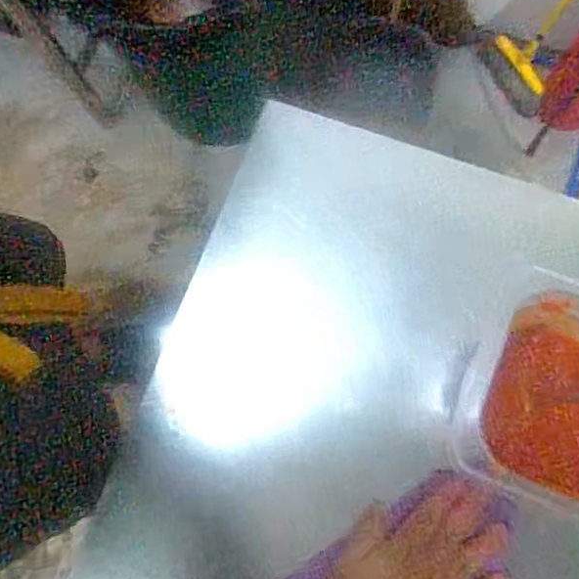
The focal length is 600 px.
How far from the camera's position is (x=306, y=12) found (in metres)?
1.257

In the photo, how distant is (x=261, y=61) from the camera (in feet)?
4.309

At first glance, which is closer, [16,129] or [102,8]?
[102,8]

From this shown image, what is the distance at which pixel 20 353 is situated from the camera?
19.89 inches

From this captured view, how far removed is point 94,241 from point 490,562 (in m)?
1.021

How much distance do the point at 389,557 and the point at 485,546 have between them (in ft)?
0.267

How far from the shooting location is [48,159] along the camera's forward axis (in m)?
1.293

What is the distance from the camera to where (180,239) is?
1278 millimetres

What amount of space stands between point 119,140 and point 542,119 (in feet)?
2.925

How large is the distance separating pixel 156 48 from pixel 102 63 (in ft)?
0.393

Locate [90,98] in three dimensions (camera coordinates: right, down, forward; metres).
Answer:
(-0.429, -0.413, 1.287)

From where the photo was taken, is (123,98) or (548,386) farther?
(123,98)

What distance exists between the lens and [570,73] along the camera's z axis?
1.078 metres

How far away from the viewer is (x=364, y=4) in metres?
1.249

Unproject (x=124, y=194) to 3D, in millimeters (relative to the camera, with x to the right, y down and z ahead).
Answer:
(-355, -206, 1290)

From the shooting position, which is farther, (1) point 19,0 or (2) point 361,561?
(1) point 19,0

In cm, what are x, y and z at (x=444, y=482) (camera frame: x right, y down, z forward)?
(13.4, 16.6, 51.6)

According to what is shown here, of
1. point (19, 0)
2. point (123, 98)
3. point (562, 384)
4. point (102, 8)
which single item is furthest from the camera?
point (123, 98)

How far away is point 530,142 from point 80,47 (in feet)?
3.023

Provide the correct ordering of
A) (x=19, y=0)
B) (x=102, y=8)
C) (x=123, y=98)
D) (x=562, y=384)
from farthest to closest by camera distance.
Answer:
(x=123, y=98)
(x=102, y=8)
(x=19, y=0)
(x=562, y=384)

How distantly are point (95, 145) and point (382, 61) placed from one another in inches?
25.90

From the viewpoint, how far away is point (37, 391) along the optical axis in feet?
1.662

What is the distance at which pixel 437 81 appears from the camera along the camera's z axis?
1.302 metres
